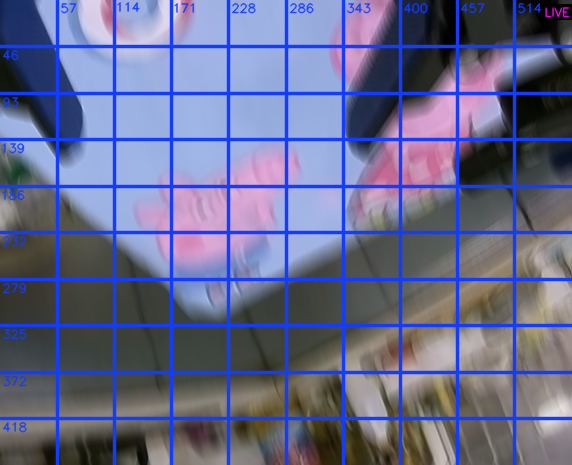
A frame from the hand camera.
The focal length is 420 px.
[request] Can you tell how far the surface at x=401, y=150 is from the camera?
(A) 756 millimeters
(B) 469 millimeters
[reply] B
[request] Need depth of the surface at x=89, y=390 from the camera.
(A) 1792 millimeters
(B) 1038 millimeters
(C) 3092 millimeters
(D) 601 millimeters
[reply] D
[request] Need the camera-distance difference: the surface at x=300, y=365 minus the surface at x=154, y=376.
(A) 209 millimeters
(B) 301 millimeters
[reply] B
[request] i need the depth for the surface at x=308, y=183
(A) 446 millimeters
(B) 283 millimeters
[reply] A
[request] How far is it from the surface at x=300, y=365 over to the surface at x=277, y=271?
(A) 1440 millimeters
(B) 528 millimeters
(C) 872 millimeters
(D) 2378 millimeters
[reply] B
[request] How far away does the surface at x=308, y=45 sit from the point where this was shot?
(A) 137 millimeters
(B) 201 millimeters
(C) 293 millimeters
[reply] C
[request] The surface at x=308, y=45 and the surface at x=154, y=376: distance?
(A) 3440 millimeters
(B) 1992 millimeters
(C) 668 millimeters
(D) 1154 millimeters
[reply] C
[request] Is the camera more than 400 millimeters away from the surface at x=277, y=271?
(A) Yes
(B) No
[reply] A
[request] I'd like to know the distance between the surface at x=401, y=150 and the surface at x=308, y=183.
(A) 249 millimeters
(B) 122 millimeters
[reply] B
